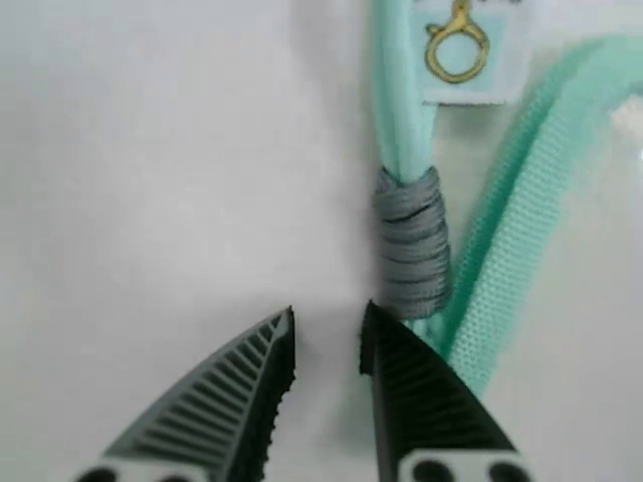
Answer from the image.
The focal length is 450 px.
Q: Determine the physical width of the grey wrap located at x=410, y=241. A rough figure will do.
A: 2 centimeters
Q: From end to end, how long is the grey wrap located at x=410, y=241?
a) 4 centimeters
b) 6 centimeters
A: a
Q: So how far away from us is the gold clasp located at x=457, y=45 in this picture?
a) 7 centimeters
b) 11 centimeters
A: b
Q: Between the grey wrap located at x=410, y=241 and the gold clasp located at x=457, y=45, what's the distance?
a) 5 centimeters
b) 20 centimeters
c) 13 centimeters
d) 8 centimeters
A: a
